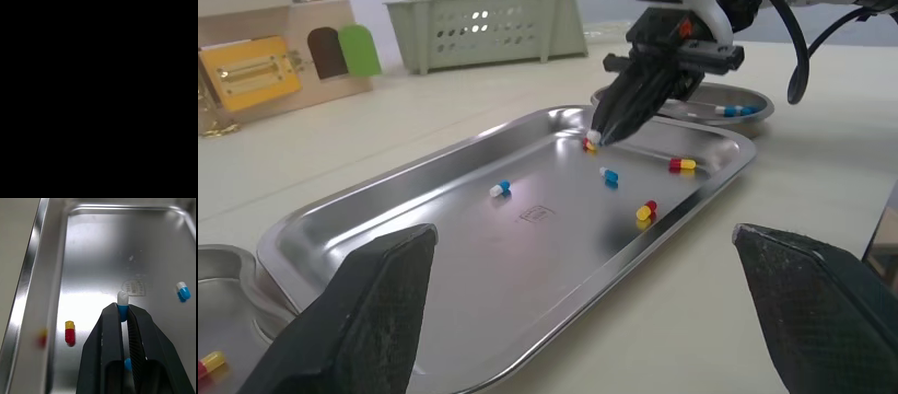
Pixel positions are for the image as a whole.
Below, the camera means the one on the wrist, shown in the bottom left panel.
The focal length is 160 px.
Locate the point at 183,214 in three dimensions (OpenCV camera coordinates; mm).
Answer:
(125, -119, 224)

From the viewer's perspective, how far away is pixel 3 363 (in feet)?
0.34

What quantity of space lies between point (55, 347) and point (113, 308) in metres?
0.07

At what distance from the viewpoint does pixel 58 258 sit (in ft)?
0.60

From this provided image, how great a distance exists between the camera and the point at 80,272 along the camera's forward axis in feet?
0.57

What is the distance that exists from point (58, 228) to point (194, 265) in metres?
0.17

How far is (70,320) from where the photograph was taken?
0.457 feet

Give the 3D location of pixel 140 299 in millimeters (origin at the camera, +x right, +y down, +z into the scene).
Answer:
(43, 3, 161)

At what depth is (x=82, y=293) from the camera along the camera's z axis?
161mm

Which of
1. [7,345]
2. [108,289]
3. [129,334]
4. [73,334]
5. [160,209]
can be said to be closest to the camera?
[129,334]

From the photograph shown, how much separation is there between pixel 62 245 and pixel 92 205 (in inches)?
3.26

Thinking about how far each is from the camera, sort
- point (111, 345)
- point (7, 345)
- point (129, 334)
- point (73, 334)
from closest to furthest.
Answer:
point (111, 345) → point (129, 334) → point (7, 345) → point (73, 334)

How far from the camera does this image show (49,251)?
0.17 m

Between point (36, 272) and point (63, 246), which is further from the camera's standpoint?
point (63, 246)

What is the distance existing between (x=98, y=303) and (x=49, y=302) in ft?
0.15

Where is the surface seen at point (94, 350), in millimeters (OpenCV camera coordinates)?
(-1, 21, 63)

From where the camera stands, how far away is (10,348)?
4.25 inches

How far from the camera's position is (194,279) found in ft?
0.56

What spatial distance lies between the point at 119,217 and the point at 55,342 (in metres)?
0.18

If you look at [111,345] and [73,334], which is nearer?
[111,345]

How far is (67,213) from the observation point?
214 mm

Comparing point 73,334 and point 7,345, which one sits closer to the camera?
point 7,345

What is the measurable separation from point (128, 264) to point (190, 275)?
0.07m
